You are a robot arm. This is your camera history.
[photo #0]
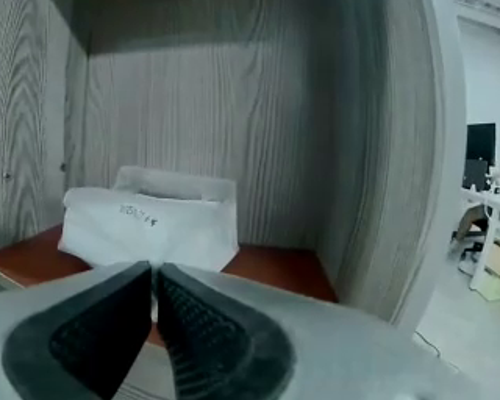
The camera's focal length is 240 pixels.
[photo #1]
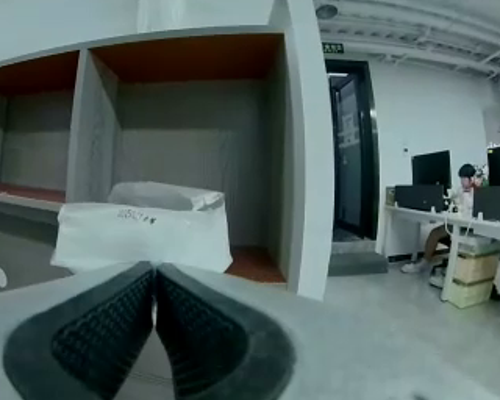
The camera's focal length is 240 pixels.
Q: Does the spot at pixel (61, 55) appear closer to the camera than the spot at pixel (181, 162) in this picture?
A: yes
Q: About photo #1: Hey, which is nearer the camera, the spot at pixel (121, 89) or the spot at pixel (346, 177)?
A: the spot at pixel (121, 89)
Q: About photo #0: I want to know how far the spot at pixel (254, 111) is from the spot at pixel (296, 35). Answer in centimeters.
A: 7.5 cm
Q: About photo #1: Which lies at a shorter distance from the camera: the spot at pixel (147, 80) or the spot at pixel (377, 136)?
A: the spot at pixel (147, 80)
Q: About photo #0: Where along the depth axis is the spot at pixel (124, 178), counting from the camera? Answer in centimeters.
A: 20.8 cm
